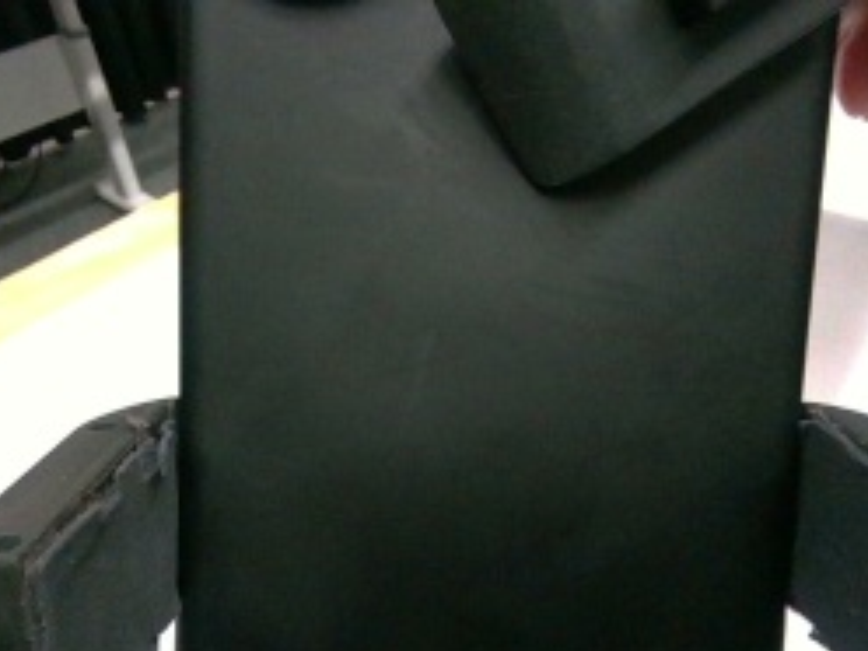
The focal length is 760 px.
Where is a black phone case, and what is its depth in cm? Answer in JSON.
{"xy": [491, 358], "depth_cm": 8.7}
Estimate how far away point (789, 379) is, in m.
0.09
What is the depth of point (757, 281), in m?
0.09
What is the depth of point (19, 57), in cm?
150.4
